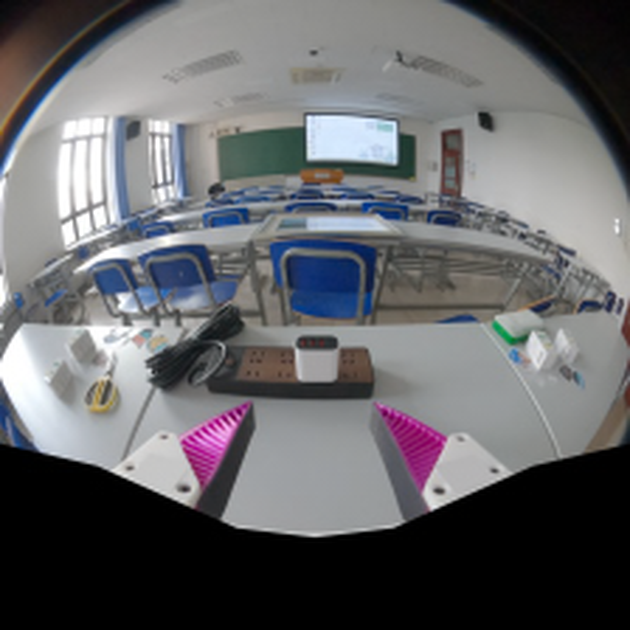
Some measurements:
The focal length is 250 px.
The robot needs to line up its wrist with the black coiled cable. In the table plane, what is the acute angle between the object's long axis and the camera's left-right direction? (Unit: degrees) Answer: ~62 deg.
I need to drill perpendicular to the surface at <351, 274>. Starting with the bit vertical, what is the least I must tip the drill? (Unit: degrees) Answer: ~80 deg.
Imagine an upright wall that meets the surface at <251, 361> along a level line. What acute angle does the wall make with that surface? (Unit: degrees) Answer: ~89 deg.
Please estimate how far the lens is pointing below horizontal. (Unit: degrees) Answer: ~33 deg.
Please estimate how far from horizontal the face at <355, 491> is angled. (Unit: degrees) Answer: ~0 deg.
